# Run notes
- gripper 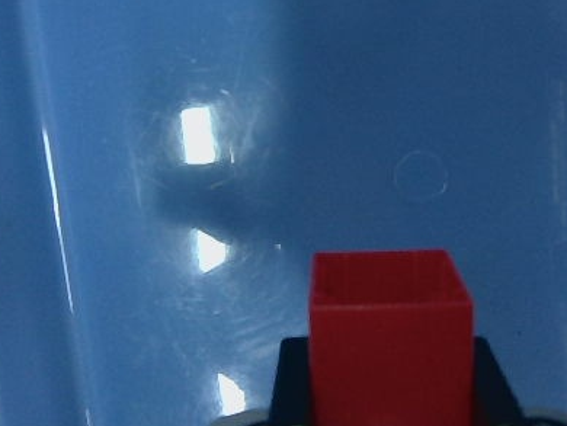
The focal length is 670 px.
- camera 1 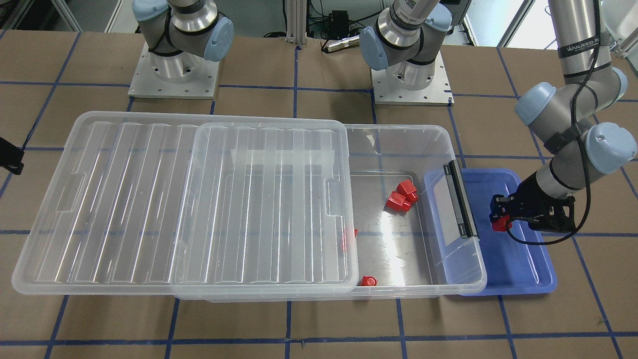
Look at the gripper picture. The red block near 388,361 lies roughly 32 millimetres from the fingertips.
